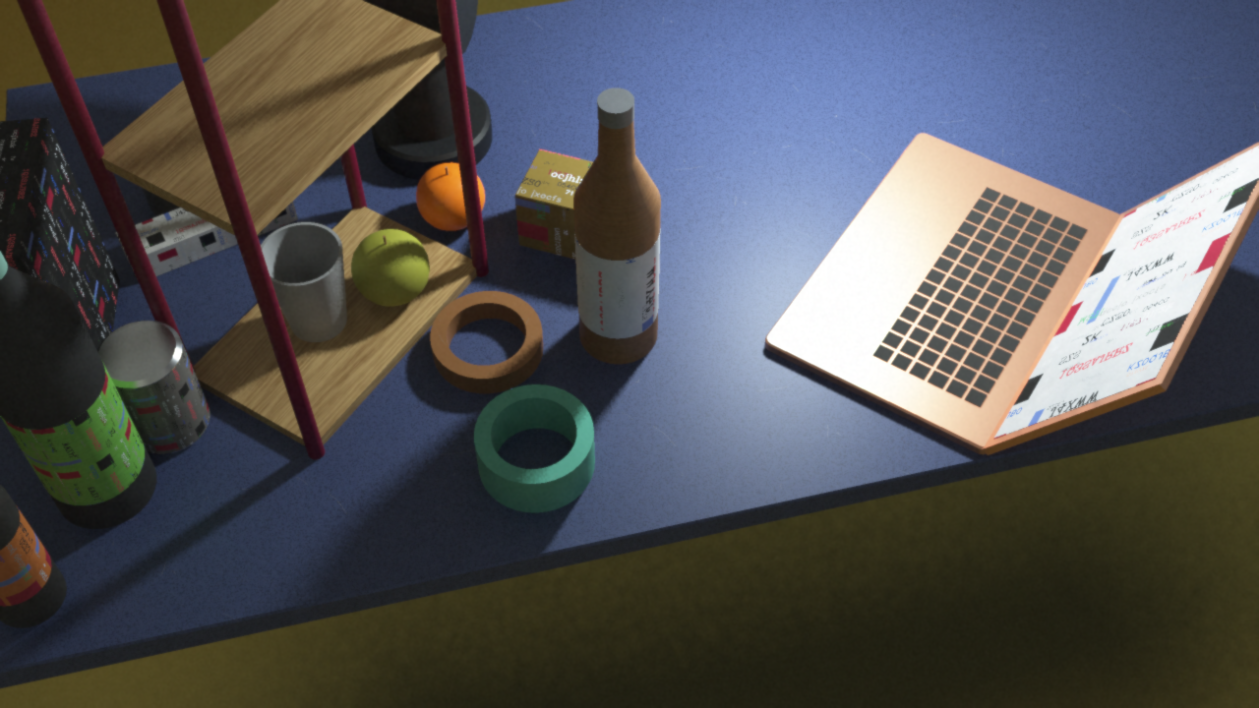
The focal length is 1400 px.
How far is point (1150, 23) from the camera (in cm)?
164.1
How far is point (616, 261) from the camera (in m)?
1.218
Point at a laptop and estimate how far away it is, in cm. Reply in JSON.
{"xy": [1013, 294], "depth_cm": 137.2}
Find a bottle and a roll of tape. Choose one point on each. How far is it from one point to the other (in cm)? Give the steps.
Bottle: pixel (617, 241), depth ≈ 119.8 cm
Roll of tape: pixel (527, 415), depth ≈ 127.4 cm
Gap across the image ≈ 17.3 cm
Depth gap = 127.4 - 119.8 = 7.6 cm
Straight-line distance = √(gap across the image² + depth gap²) = √(17.3² + 7.6²) = 18.9 cm
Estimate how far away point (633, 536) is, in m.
1.224
